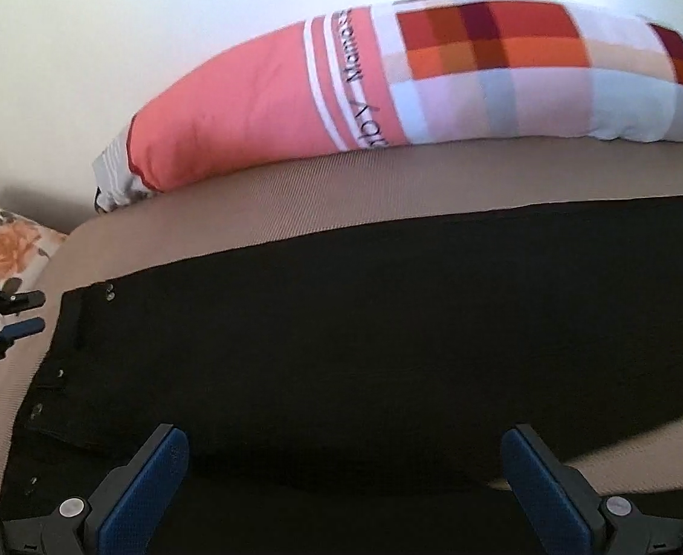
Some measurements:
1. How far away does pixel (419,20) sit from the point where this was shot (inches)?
That's 11.5 in.
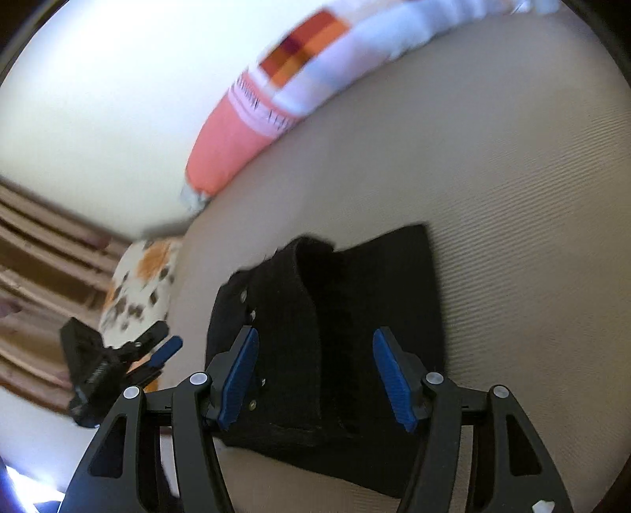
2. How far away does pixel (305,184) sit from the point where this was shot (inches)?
That's 12.7 in.
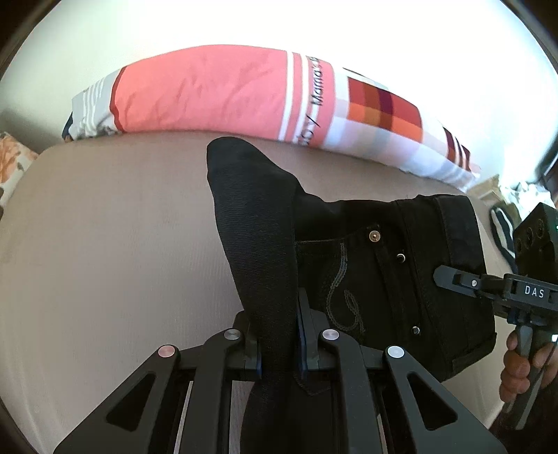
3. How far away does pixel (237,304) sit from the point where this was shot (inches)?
That's 7.2 in.
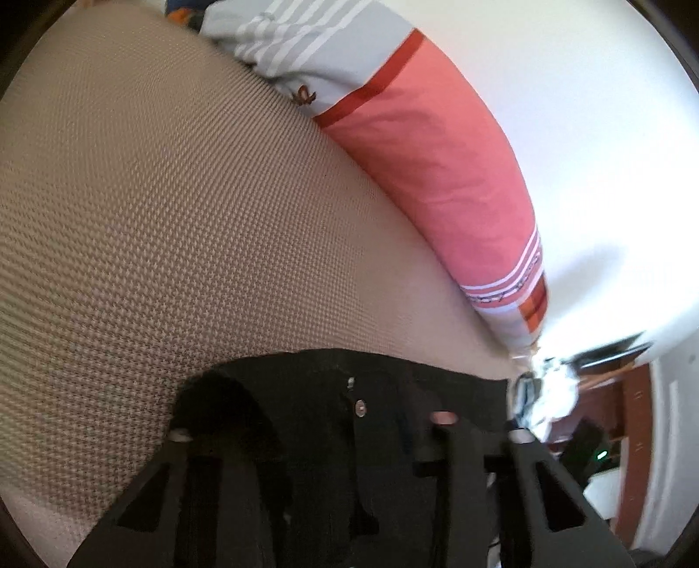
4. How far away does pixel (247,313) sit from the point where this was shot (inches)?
That's 4.6 in.
